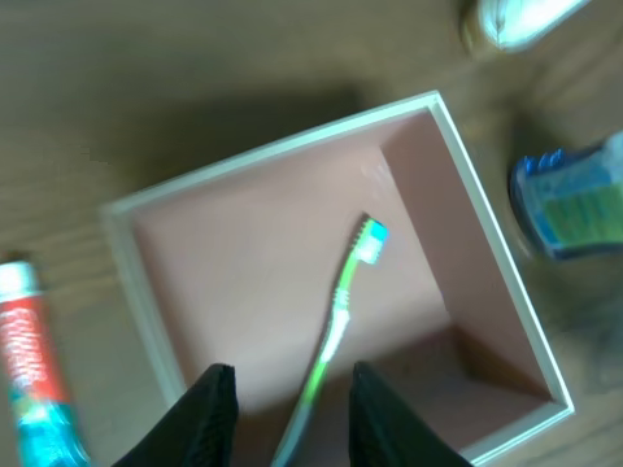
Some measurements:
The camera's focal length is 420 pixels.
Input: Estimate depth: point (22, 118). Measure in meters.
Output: The depth is 0.281 meters.
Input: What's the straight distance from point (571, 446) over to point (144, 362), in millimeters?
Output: The distance is about 328 millimeters.
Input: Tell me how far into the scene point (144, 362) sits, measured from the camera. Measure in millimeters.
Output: About 279 millimeters from the camera.
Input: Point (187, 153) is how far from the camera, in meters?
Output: It's about 0.303 meters away.
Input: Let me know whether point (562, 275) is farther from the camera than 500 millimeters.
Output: No
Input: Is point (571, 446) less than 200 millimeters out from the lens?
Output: No
